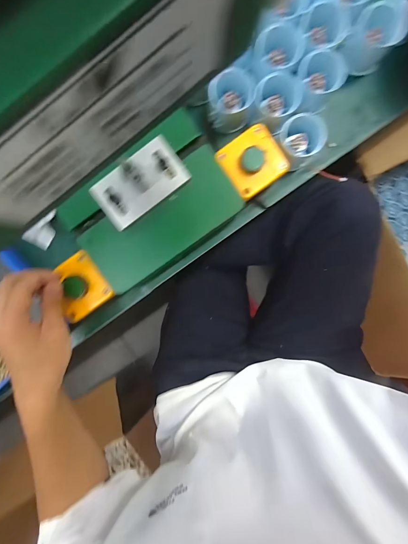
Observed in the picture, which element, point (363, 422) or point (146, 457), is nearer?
point (363, 422)

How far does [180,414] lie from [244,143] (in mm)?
439

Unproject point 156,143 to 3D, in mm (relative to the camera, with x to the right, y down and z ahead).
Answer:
(-54, -145, 318)

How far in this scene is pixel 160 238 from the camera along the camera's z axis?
0.35m

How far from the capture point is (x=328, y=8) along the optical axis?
33.2 centimetres

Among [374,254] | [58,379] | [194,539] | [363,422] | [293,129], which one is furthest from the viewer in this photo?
[374,254]

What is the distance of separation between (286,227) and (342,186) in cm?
9.0

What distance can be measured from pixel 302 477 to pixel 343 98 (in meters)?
0.46

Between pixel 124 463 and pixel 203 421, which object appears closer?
pixel 203 421

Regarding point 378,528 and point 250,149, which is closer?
point 378,528

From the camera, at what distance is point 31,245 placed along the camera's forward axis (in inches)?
15.47

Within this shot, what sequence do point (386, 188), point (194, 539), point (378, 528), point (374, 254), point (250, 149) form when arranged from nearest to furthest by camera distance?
1. point (378, 528)
2. point (194, 539)
3. point (250, 149)
4. point (374, 254)
5. point (386, 188)

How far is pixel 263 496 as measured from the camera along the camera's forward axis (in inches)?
9.50

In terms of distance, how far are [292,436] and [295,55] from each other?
43.8cm

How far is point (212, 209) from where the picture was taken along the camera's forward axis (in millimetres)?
344

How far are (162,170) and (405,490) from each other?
35.7cm

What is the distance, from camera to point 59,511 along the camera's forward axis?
0.34 meters

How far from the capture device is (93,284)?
0.34 m

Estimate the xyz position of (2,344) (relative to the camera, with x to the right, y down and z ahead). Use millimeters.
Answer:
(-197, 71, 268)

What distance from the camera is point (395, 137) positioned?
665 millimetres

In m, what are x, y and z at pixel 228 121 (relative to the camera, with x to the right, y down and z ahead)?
(0.033, -0.202, 0.378)

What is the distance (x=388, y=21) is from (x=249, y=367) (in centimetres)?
49.0

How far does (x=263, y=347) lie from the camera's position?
0.51 metres
